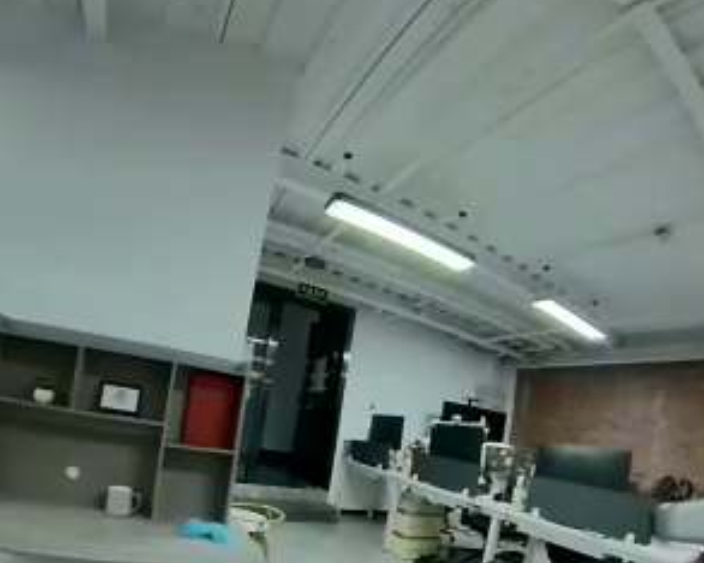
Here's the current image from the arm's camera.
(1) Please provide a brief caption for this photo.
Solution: Tilted view of an office with desks and shelving
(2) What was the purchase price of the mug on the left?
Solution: The photo cannot show its price.
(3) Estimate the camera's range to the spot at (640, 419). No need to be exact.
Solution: 4.0 m.
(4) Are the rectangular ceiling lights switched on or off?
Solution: Switched on
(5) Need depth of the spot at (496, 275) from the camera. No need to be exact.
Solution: 3.4 m.
